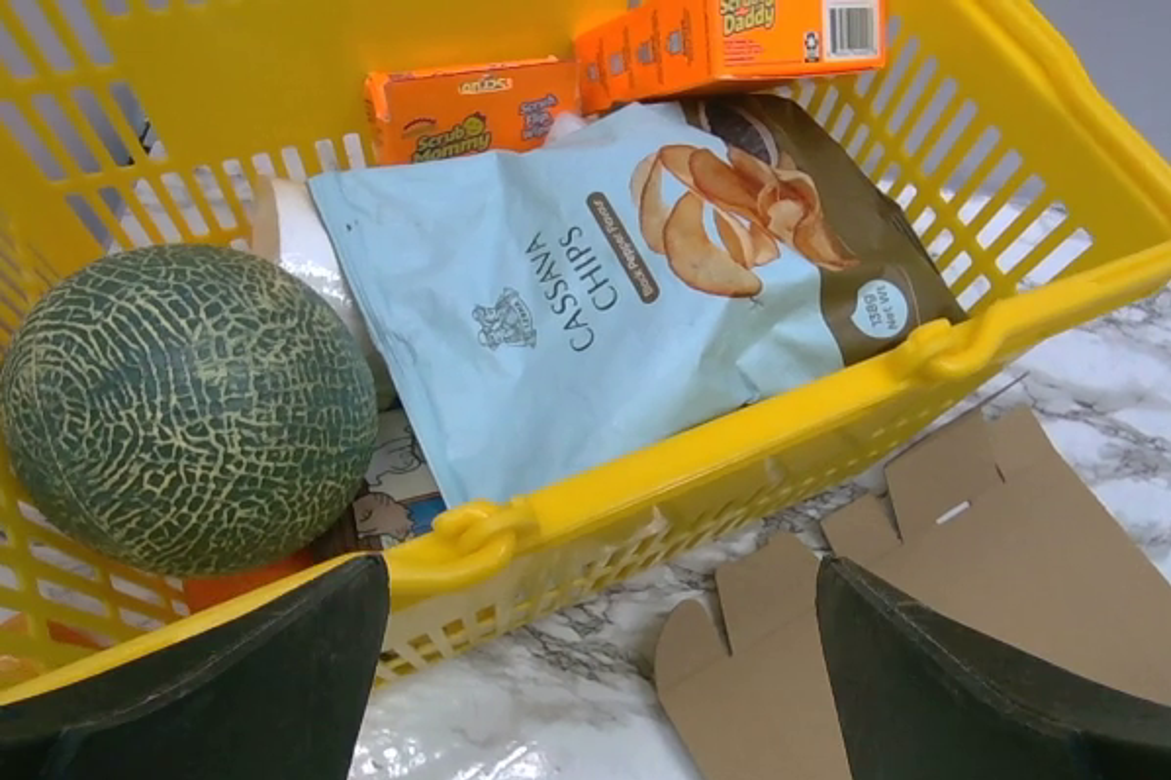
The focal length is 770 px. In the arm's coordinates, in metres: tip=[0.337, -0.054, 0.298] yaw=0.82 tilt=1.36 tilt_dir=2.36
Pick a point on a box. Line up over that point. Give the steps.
Box: at (437, 112)
Where the gripper would land: (531, 766)
Offset right in the image ≈ -0.073 m
Offset up in the image ≈ 0.289 m
Image right, in the arm's axes = (cos(yaw), sin(yaw)) = (cos(0.82), sin(0.82)) = (0.682, 0.731)
Image up, in the arm's axes = (-sin(yaw), cos(yaw)) = (-0.731, 0.682)
Move = offset right × image right + offset up × image up = -0.073 × (0.682, 0.731) + 0.289 × (-0.731, 0.682) = (-0.261, 0.144) m
New position = tip + move = (0.337, -0.054) + (-0.261, 0.144) = (0.076, 0.090) m
Length of the move = √((-0.261)² + 0.144²) = 0.298 m
Already lined up (within 0.02 m)? 0.298 ≥ 0.02, so no
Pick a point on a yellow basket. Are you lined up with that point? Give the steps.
Yellow basket: at (1029, 187)
Where the gripper would land: (531, 766)
Offset right in the image ≈ 0.197 m
Offset up in the image ≈ 0.220 m
Image right, in the arm's axes = (cos(yaw), sin(yaw)) = (cos(0.82), sin(0.82)) = (0.682, 0.731)
Image up, in the arm's axes = (-sin(yaw), cos(yaw)) = (-0.731, 0.682)
Move = offset right × image right + offset up × image up = 0.197 × (0.682, 0.731) + 0.220 × (-0.731, 0.682) = (-0.026, 0.294) m
New position = tip + move = (0.337, -0.054) + (-0.026, 0.294) = (0.311, 0.240) m
Length of the move = √((-0.026)² + 0.294²) = 0.295 m
Lined up (within 0.02 m)? 0.295 ≥ 0.02, so no
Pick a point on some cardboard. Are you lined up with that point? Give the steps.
Cardboard: at (985, 528)
Where the gripper would land: (531, 766)
Offset right in the image ≈ 0.283 m
Offset up in the image ≈ 0.150 m
Image right, in the arm's axes = (cos(yaw), sin(yaw)) = (cos(0.82), sin(0.82)) = (0.682, 0.731)
Image up, in the arm's axes = (-sin(yaw), cos(yaw)) = (-0.731, 0.682)
Move = offset right × image right + offset up × image up = 0.283 × (0.682, 0.731) + 0.150 × (-0.731, 0.682) = (0.083, 0.309) m
New position = tip + move = (0.337, -0.054) + (0.083, 0.309) = (0.420, 0.255) m
Length of the move = √(0.083² + 0.309²) = 0.320 m
Lined up (within 0.02 m)? 0.320 ≥ 0.02, so no
